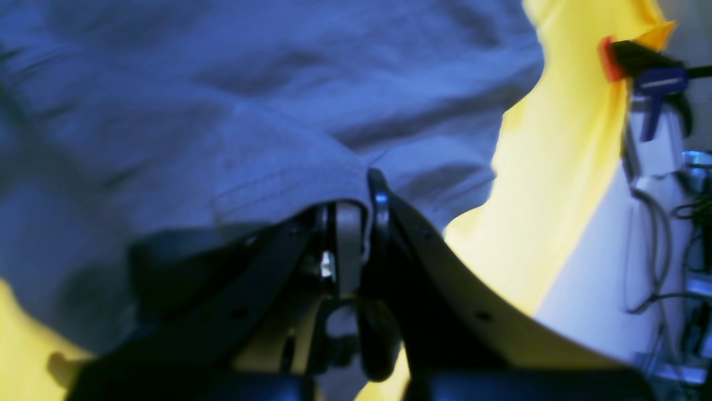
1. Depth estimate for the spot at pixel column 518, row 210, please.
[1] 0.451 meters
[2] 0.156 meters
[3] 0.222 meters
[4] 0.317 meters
[4]
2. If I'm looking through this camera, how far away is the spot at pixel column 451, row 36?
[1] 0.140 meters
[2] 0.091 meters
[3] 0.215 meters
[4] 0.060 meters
[3]
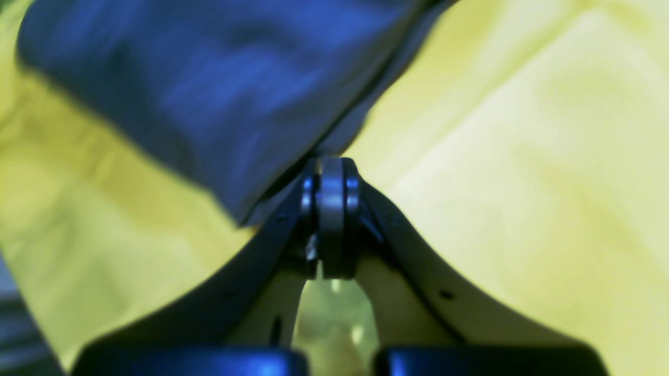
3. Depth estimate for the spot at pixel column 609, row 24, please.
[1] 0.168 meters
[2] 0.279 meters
[1]
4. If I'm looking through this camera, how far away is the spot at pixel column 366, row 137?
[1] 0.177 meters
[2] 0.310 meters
[1]
